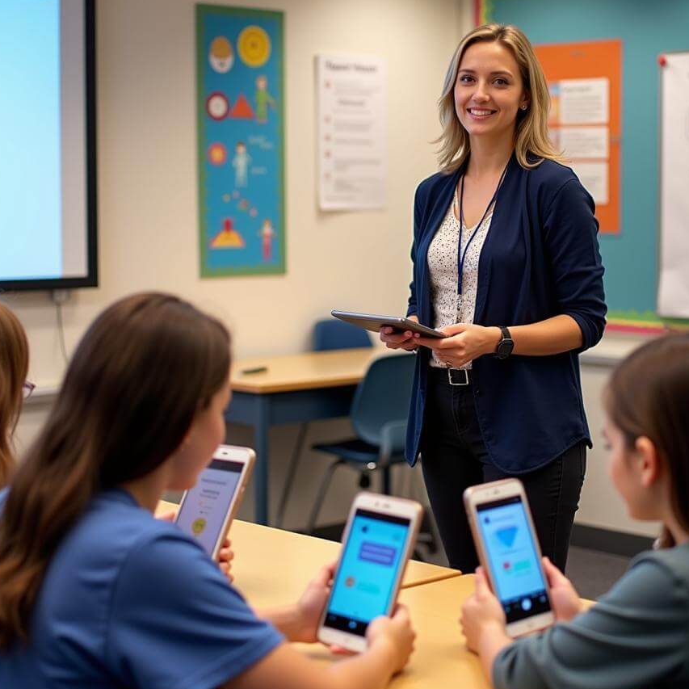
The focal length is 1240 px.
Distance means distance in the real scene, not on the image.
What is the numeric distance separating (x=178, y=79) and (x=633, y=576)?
3.81 metres

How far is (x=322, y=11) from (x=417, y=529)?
401cm

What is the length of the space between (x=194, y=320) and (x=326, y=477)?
371cm

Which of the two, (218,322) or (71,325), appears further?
(71,325)

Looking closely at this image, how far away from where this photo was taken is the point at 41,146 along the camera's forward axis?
14.6ft

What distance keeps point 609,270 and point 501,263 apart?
9.10ft

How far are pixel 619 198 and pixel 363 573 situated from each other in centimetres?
375

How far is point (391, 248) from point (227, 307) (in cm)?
96

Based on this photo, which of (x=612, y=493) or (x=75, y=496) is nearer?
(x=75, y=496)

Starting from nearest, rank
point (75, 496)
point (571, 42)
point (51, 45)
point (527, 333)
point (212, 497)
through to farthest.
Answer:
point (75, 496) → point (212, 497) → point (527, 333) → point (51, 45) → point (571, 42)

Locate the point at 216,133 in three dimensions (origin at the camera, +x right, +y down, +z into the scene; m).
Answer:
(-0.52, -0.86, 5.06)

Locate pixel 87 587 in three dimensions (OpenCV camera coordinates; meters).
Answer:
(-0.29, 0.27, 1.39)

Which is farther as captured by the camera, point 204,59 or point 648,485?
point 204,59

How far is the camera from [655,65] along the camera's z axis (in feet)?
16.6

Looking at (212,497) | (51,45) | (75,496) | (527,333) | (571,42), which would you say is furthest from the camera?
(571,42)

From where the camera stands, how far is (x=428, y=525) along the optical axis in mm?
5517

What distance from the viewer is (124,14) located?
4.72 m

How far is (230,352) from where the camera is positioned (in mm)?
1554

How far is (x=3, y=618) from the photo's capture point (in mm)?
1403

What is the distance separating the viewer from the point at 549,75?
212 inches

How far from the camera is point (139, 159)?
481 cm

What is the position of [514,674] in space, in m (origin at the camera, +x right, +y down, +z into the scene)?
(0.22, 0.42, 1.59)

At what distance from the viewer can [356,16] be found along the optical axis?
5.49 meters
